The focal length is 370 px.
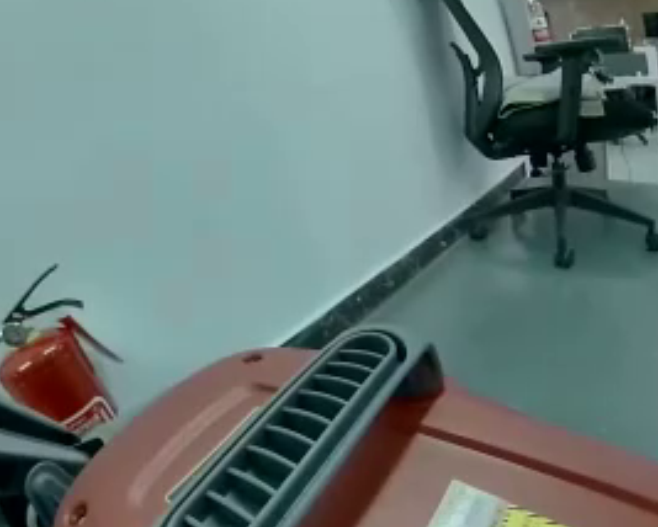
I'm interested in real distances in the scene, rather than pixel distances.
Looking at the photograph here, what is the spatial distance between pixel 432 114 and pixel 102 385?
1.34 metres

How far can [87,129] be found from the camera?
20.84 inches

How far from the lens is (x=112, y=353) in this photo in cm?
55.6

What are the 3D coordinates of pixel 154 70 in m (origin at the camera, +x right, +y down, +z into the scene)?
(-0.286, -0.367, 0.617)

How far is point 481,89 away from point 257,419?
5.010 feet

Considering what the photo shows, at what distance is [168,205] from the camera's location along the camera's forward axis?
0.65 metres

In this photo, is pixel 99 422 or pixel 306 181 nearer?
pixel 99 422

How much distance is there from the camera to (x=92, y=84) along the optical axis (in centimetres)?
53.3

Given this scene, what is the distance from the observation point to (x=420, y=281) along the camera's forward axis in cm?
129.7

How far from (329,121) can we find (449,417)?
92.3 cm

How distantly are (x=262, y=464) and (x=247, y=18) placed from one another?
0.92m

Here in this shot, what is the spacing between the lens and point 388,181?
3.830 feet

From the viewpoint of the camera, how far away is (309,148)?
91.6 cm

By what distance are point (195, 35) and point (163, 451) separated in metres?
0.79

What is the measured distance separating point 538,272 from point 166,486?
4.321ft

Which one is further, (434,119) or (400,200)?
(434,119)

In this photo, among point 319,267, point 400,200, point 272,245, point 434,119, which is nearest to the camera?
point 272,245

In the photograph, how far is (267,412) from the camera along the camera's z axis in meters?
0.11

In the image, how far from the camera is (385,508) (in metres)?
0.11

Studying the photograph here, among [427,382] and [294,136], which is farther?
[294,136]

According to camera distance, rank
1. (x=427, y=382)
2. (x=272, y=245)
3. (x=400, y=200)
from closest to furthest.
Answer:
1. (x=427, y=382)
2. (x=272, y=245)
3. (x=400, y=200)

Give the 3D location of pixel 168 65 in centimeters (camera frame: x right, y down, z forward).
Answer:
(-26.6, -38.3, 64.0)

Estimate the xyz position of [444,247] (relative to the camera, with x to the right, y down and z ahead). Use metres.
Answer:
(0.427, -0.065, 1.461)
